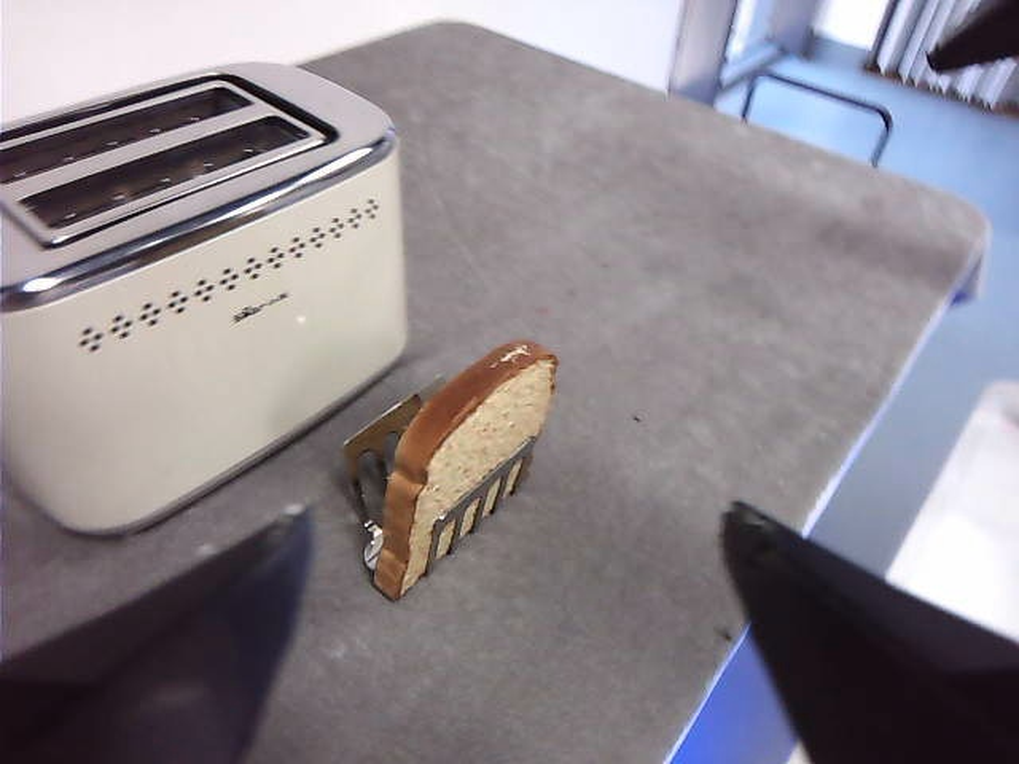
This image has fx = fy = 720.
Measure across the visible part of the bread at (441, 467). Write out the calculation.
Real size ≈ 12.2 cm
Edge pixels: (384, 537), (540, 348)
Size in the image = √((540 − 384)² + (537 − 348)²) = 245 px
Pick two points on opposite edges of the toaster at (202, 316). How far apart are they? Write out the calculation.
Real size ≈ 25.4 cm
Edge pixels: (199, 74), (205, 491)
Size in the image = √((205 − 199)² + (491 − 74)²) = 417 px
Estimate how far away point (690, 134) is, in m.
0.861
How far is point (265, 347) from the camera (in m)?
0.400
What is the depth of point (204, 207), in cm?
34.1
